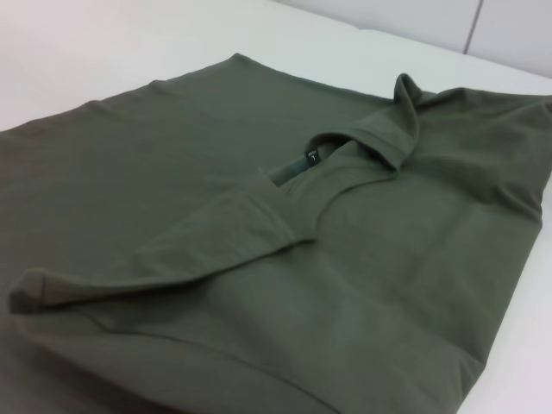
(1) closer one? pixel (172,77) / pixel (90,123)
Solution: Pixel (90,123).
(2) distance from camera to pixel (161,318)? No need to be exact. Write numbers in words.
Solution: Eleven inches.
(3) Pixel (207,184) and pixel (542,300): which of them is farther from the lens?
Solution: Pixel (207,184).
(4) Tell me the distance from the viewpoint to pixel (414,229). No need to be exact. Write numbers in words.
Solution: Fifteen inches.
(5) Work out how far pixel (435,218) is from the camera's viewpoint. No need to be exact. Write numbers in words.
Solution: Sixteen inches.
